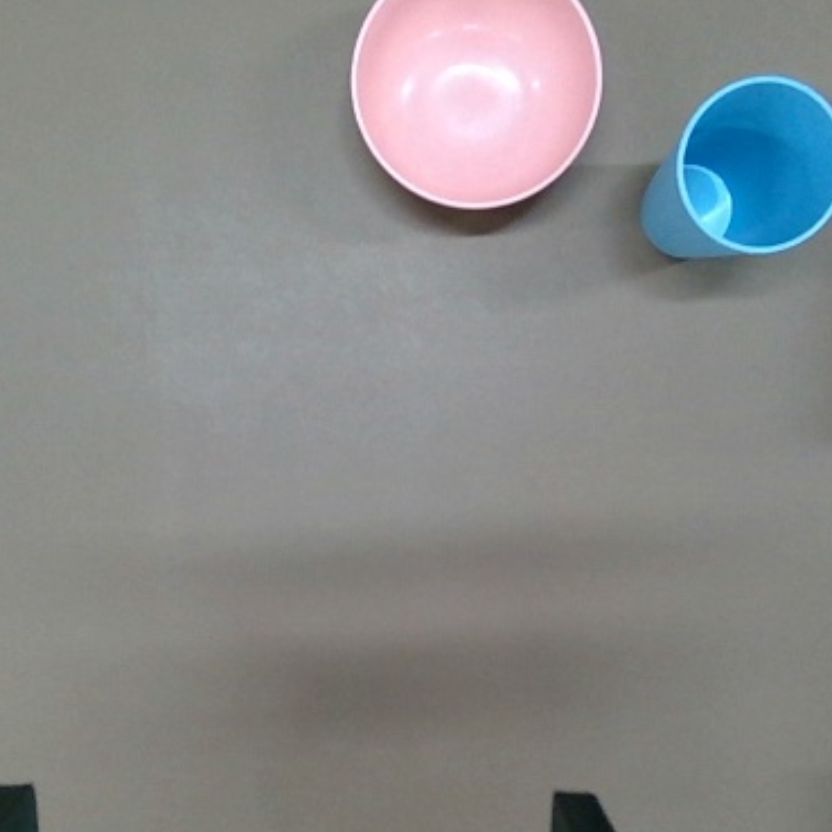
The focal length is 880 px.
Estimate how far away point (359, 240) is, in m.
0.53
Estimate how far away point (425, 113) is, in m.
0.51
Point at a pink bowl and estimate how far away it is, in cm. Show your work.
Position in the image: (479, 75)
Opposite edges: (352, 80), (600, 80)
Span in the image = 600 − 352 = 248 px
True span ≈ 13.5 cm
Depth = focal length × true span / span in the image = 880 × 13.5 / 248 = 47.9 cm
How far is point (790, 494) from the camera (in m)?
0.54
